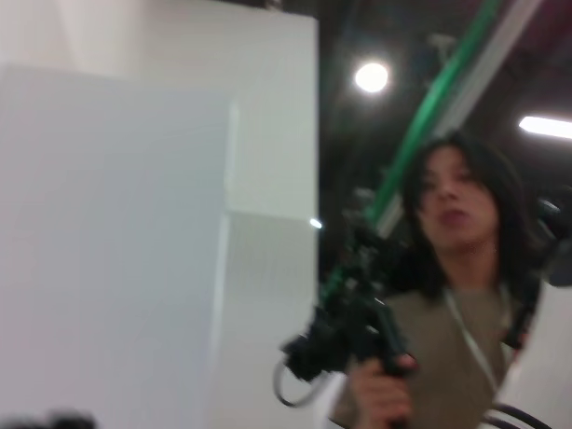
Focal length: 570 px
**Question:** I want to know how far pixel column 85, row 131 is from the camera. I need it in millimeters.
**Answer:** 856 mm from the camera.

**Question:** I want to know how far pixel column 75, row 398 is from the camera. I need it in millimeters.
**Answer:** 670 mm from the camera.

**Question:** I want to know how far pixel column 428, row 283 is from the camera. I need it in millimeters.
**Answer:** 1082 mm from the camera.

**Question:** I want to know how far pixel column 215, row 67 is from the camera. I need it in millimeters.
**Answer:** 2198 mm from the camera.

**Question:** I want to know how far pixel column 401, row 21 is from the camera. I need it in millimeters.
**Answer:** 3372 mm from the camera.

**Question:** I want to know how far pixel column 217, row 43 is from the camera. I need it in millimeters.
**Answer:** 2249 mm from the camera.

